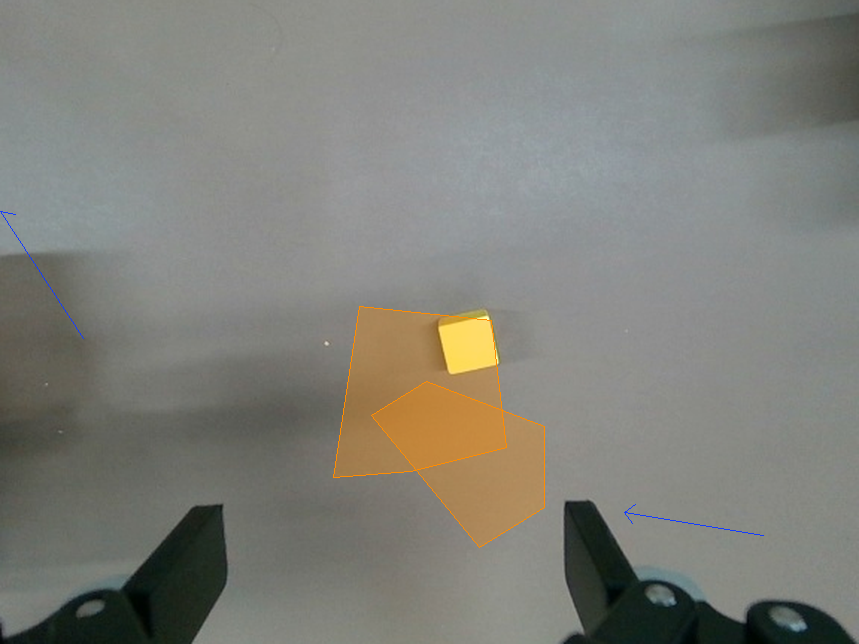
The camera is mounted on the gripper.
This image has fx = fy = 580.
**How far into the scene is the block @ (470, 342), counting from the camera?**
approx. 55.2 centimetres

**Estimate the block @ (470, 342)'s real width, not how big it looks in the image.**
approx. 5.3 centimetres

